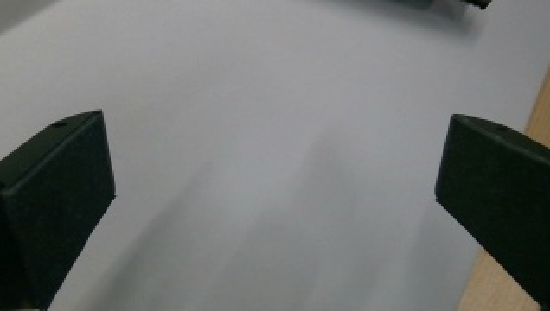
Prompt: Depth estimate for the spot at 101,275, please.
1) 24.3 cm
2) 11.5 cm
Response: 2

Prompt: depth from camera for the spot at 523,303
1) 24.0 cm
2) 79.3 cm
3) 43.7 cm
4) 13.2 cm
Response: 4

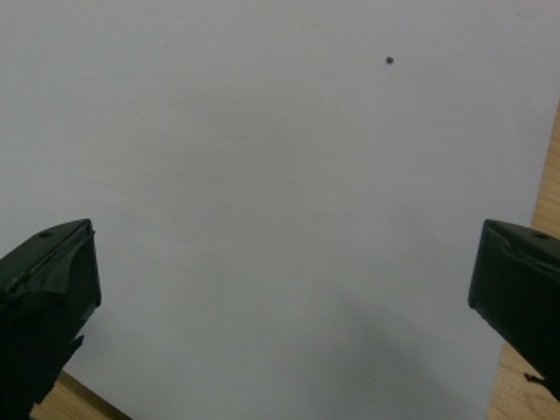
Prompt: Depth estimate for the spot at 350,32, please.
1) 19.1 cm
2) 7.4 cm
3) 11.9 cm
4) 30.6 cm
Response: 1

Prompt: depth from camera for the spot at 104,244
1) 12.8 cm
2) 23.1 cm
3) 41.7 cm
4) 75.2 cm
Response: 1

